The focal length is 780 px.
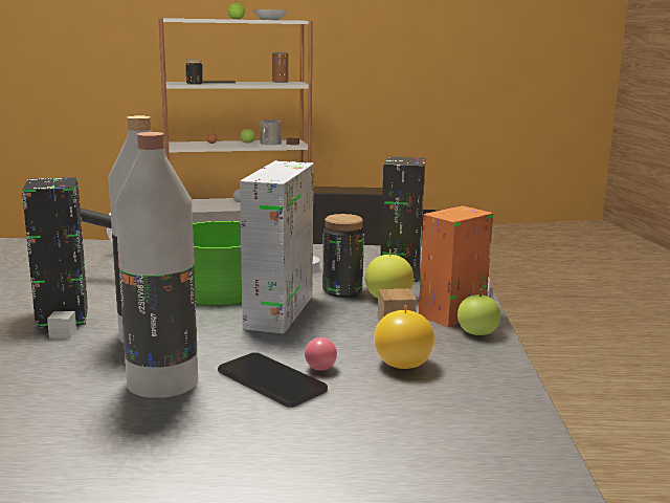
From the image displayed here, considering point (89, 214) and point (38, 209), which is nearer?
point (38, 209)

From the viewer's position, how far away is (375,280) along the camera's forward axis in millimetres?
1246

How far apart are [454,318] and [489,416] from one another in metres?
0.282

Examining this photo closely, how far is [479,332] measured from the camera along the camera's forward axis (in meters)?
1.124

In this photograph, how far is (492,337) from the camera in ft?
3.728

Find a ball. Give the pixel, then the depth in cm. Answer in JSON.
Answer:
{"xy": [320, 353], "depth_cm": 99.8}

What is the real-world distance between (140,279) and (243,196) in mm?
241

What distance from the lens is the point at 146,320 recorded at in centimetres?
91.2

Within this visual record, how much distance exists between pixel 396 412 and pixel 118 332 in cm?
43.0

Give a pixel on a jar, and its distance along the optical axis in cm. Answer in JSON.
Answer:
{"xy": [342, 255], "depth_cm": 126.4}

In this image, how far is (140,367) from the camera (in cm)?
93.2

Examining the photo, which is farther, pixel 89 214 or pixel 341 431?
pixel 89 214

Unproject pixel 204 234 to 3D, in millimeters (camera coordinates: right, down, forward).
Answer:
(-229, -30, 1374)

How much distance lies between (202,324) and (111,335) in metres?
0.132

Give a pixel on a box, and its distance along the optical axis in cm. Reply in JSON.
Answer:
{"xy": [403, 209], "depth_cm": 134.0}

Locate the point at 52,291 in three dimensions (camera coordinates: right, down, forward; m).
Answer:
(-0.409, 0.058, 1.132)

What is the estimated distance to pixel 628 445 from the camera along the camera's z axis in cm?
243.9

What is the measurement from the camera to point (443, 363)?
3.445ft

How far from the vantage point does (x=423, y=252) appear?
118.1cm

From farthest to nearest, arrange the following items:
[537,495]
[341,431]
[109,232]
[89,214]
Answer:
[109,232] → [89,214] → [341,431] → [537,495]

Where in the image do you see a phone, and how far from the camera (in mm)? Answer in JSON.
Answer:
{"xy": [273, 379], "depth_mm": 974}
